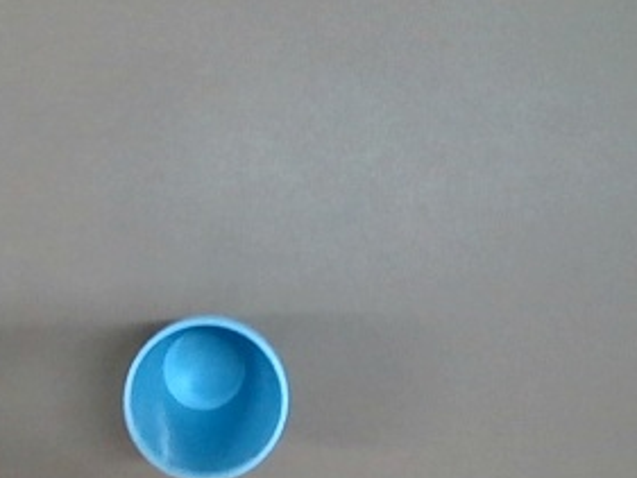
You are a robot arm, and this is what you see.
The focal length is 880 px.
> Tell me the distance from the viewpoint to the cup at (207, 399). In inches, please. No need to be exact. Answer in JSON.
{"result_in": 20}
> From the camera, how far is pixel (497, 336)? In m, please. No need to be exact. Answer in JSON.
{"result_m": 0.52}
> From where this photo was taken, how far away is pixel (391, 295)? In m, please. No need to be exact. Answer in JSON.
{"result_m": 0.52}
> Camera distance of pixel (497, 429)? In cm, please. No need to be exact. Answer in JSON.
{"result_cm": 52}
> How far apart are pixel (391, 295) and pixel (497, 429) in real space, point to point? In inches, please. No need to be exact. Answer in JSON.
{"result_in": 4}
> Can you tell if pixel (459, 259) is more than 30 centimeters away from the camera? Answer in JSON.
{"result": true}
